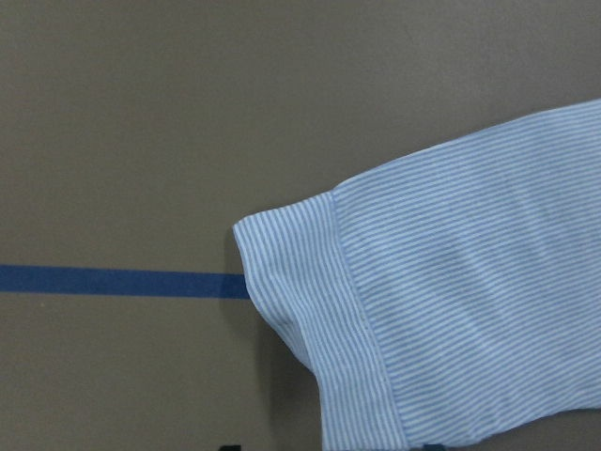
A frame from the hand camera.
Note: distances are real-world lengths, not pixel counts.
From the spot at pixel x=6, y=303 to the spot at pixel x=395, y=119 it is 6.9 in.
The range from the camera to the spot at pixel x=319, y=270 is 7.0 in.
The spot at pixel x=420, y=36 lies at roughly 8.1 in from the camera.
In camera coordinates, the spot at pixel x=6, y=303 has a depth of 6.3 in.
Between the spot at pixel x=120, y=303 and the spot at pixel x=395, y=119, the one more in the foreground is the spot at pixel x=120, y=303.
The distance of the spot at pixel x=319, y=270 from the spot at pixel x=440, y=153 is about 3.1 in.
